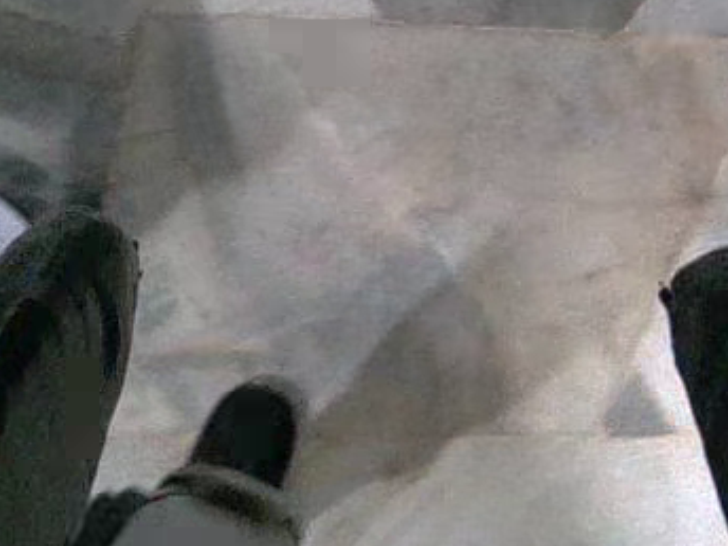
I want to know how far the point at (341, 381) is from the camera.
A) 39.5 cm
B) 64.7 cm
B
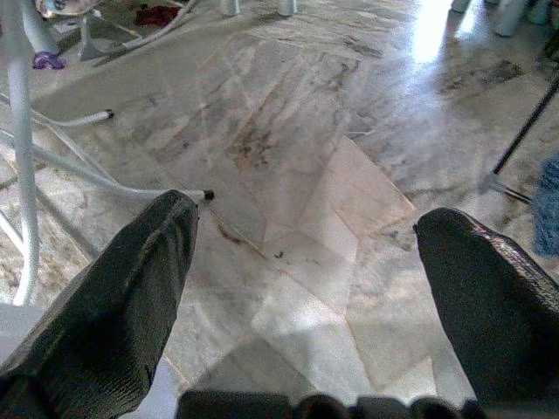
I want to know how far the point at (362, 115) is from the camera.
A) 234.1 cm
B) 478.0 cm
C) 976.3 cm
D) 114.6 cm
D
